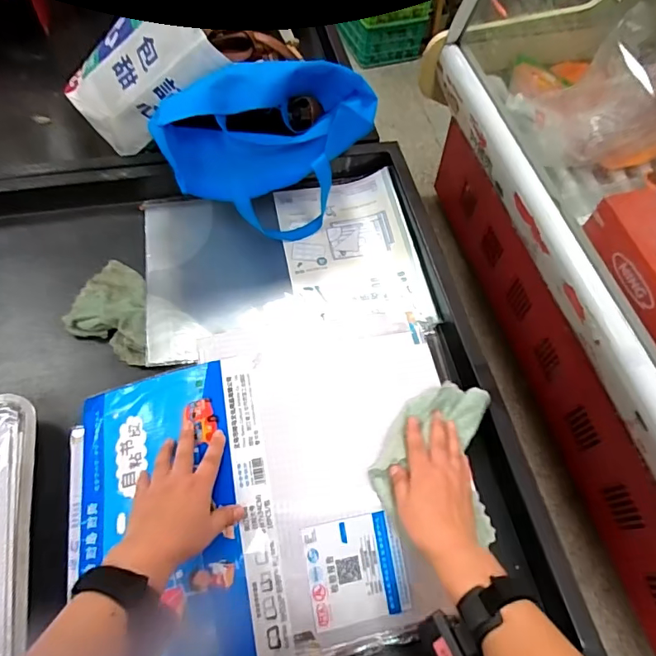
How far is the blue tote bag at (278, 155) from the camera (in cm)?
69.8
